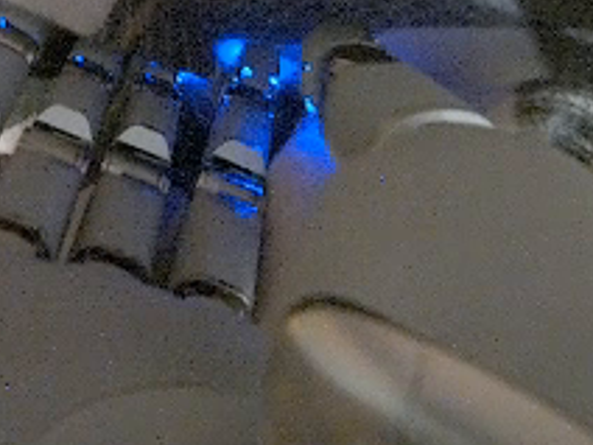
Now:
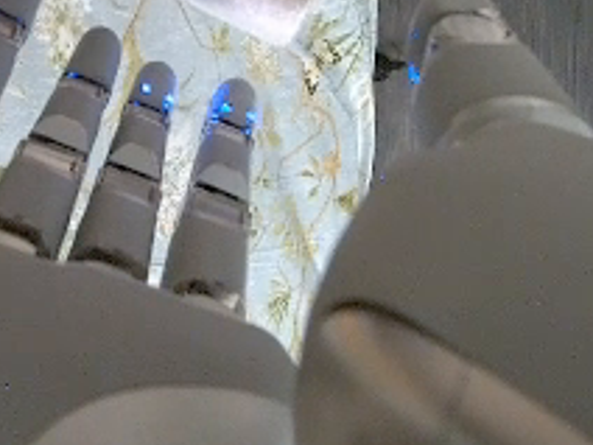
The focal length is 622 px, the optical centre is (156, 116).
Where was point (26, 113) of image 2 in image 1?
out of view
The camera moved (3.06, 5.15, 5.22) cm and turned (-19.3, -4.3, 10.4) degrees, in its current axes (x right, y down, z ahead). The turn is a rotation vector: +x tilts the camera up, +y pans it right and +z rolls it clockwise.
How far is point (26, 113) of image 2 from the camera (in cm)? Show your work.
In image 1: out of view, so can't triangulate
Depth ≈ 59.6 cm
